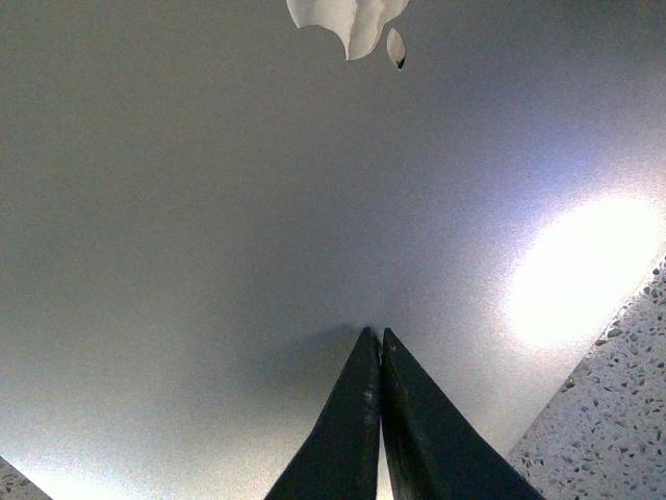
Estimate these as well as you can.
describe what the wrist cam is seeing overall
A smooth silver-grey surface fills most of the view, with what looks like part of an Apple-style logo at the top edge. Dark pointed gripper fingers come in from the bottom. Speckled grey surface shows at the lower corners.
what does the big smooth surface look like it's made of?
Matte metal, probably aluminium
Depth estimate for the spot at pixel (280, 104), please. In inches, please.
3.7 inches
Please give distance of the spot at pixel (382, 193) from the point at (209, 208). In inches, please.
1.6 inches
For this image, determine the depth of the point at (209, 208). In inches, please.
3.9 inches
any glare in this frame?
Yes, a bright blown-out spot on the right
